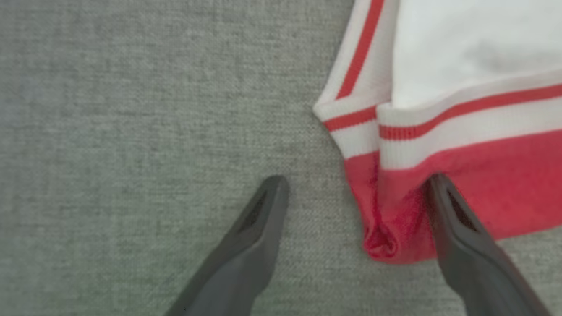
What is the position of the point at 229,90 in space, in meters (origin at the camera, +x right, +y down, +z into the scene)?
(-0.014, -0.019, 0.101)

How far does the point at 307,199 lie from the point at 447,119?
0.044 m

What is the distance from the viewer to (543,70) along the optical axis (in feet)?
0.298

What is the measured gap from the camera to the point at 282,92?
10.0 centimetres

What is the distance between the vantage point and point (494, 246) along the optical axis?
0.228 feet

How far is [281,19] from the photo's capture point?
103 mm

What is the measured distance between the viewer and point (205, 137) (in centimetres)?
10.0

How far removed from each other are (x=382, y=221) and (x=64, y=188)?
8.3 cm

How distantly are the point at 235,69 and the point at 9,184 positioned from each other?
0.213 feet

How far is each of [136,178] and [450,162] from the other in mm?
84

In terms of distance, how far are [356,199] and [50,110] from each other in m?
0.084

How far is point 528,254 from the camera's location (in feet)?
0.300

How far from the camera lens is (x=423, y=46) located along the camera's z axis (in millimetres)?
92

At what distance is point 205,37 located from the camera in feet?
0.338

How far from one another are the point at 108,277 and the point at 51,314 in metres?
0.017

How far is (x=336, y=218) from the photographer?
0.313ft

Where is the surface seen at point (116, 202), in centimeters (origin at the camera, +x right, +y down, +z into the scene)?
(-4.2, 1.1, 9.9)

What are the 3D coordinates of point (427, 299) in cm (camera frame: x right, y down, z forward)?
(4.1, 4.0, 9.2)
